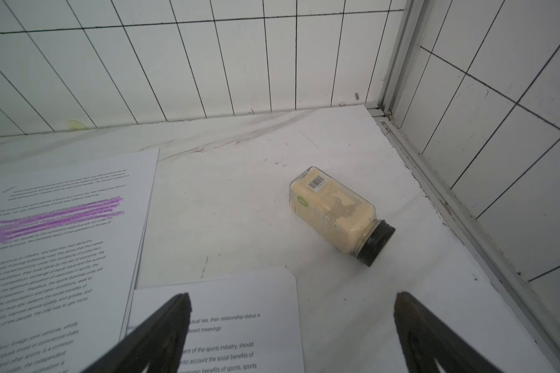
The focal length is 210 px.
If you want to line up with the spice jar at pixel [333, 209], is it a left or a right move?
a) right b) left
a) right
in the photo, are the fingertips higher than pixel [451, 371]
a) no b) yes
b) yes
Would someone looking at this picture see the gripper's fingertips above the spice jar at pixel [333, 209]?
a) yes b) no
b) no
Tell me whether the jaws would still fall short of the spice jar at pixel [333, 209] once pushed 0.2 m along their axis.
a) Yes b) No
b) No
